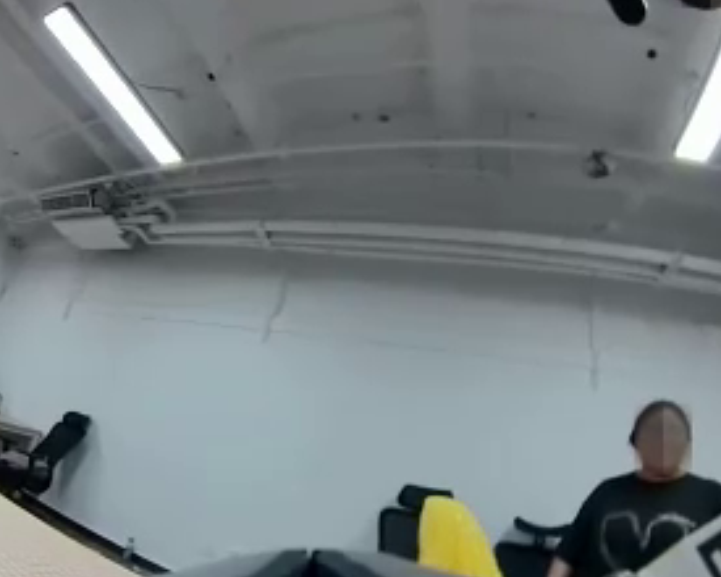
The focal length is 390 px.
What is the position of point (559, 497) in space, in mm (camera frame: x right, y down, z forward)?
(1295, 1256, 2194)

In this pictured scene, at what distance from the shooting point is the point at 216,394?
287.0 cm

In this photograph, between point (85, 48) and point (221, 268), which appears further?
point (221, 268)

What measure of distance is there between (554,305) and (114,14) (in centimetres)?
378.3

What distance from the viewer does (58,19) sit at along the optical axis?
1.497m

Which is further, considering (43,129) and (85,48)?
(43,129)

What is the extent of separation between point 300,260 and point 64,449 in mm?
2618

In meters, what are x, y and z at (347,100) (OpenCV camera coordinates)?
(-0.072, -1.434, 2.954)

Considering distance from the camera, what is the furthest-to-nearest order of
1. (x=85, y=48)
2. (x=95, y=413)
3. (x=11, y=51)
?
(x=95, y=413) > (x=11, y=51) > (x=85, y=48)

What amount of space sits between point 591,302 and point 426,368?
4.435ft

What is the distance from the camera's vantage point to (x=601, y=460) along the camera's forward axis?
227.2 centimetres

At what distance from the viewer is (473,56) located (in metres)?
2.487

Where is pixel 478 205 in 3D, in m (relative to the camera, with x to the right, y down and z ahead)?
(1.006, -0.711, 3.398)

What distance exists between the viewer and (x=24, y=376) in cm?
327.3

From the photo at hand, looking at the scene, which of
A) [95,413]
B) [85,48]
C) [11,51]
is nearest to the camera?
[85,48]

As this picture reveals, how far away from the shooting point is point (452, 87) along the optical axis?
2739 mm

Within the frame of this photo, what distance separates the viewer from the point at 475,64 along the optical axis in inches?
97.11

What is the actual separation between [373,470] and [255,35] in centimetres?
304.7

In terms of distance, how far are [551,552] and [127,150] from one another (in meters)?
4.626

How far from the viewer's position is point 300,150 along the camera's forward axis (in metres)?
2.477

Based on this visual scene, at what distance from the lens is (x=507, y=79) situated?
2.602m

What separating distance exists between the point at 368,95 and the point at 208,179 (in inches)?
60.15

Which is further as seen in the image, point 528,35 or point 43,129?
point 43,129
